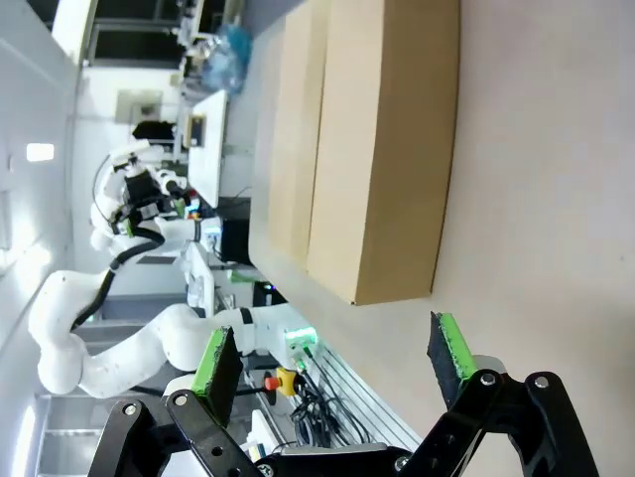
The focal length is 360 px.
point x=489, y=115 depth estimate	309 mm
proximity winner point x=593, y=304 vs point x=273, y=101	Point x=593, y=304
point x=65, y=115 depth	3777 mm
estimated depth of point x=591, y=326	221 mm
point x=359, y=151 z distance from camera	326 mm
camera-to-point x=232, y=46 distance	3294 mm
